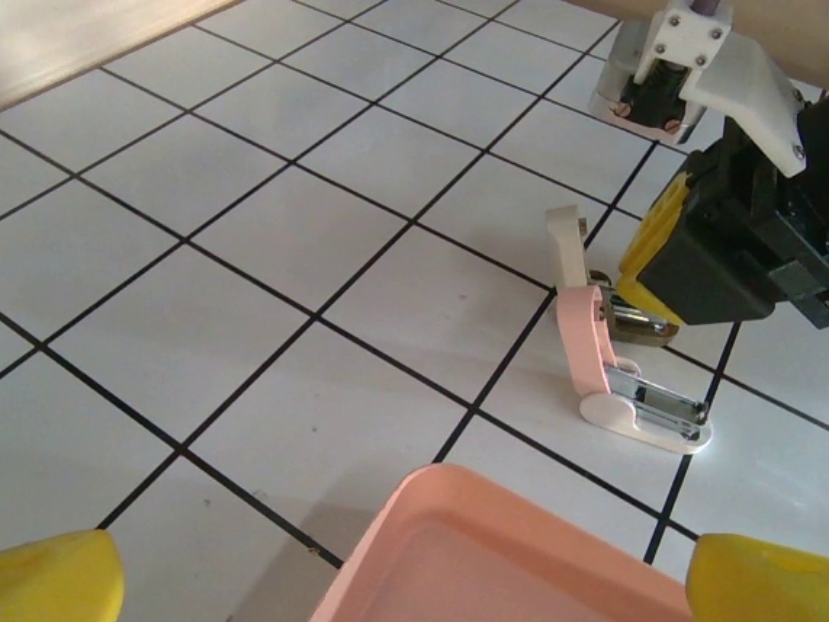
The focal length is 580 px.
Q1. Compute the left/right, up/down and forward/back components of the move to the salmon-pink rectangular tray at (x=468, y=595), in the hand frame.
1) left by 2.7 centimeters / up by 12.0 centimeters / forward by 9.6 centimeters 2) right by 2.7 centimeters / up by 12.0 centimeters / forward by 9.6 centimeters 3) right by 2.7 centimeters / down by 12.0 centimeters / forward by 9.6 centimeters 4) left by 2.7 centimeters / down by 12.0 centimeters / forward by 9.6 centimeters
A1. 3) right by 2.7 centimeters / down by 12.0 centimeters / forward by 9.6 centimeters

